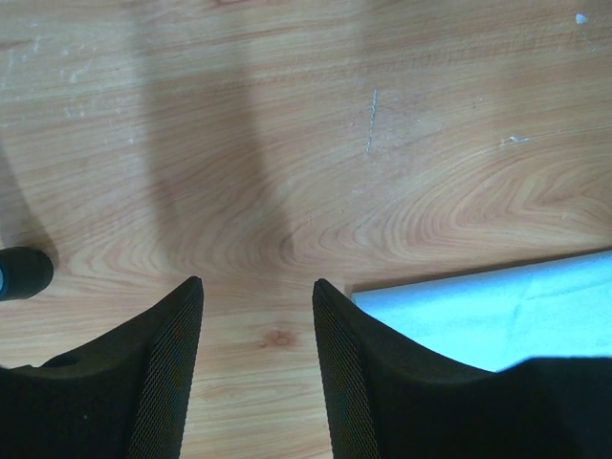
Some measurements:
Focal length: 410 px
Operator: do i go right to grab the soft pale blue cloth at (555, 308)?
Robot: yes
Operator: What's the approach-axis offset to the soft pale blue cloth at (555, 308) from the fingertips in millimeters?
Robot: 16 millimetres
